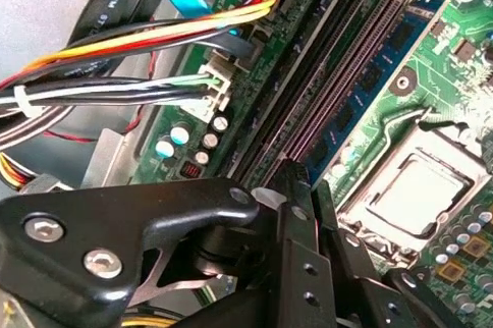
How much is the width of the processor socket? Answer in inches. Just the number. 2.2
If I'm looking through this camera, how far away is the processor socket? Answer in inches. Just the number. 7.2
